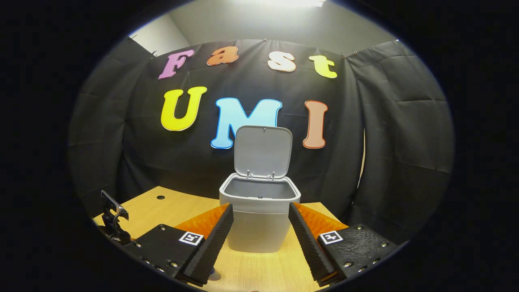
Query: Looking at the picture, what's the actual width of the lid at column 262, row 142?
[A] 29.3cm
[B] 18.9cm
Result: [B]
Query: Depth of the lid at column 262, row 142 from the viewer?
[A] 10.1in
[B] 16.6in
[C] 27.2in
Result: [B]
